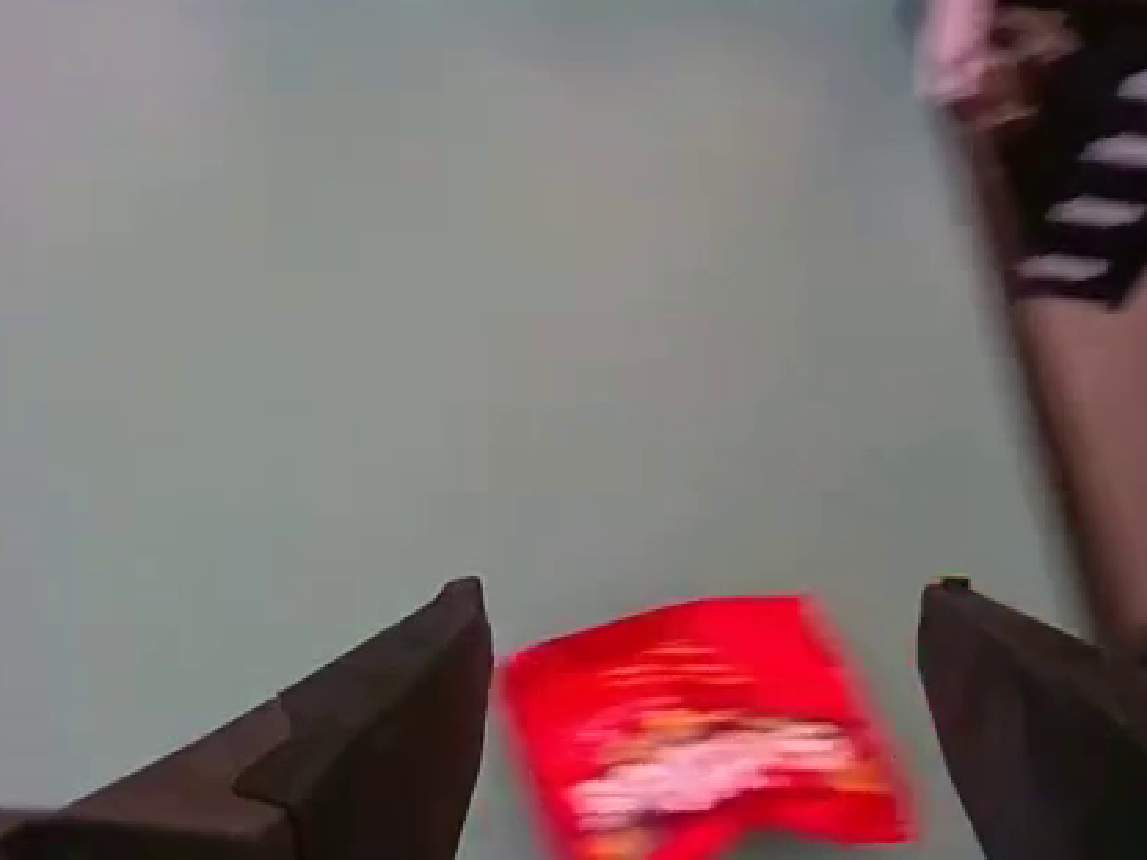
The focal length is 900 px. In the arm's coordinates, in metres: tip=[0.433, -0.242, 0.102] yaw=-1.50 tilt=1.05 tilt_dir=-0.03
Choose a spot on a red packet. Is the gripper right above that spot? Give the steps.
Red packet: at (696, 734)
Spot straight below the gripper: (605, 846)
Offset right in the picture ≈ 0.020 m
Offset up in the picture ≈ 0.023 m
Picture right, in the arm's axes = (cos(yaw), sin(yaw)) = (cos(-1.50), sin(-1.50)) = (0.071, -0.997)
Picture up, in the arm's axes = (-sin(yaw), cos(yaw)) = (0.997, 0.071)
Move = offset right × picture right + offset up × picture up = 0.020 × (0.071, -0.997) + 0.023 × (0.997, 0.071) = (0.024, -0.018) m
New position = tip + move = (0.433, -0.242) + (0.024, -0.018) = (0.457, -0.260) m
Distance to move = √(0.024² + (-0.018)²) = 0.030 m
Lined up (within 0.02 m)? 0.030 ≥ 0.02, so no
